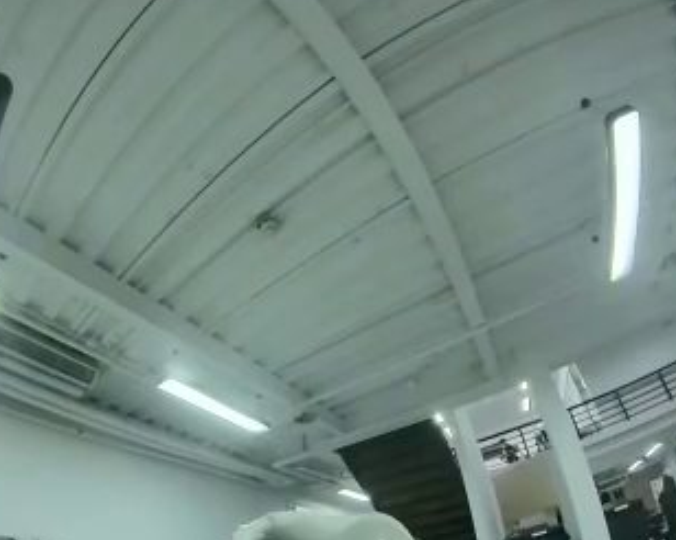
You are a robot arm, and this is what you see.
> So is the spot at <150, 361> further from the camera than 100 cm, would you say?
yes
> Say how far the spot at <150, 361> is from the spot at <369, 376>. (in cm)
186
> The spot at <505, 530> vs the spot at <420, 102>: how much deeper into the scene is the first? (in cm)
163
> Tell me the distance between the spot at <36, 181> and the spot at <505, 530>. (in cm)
553
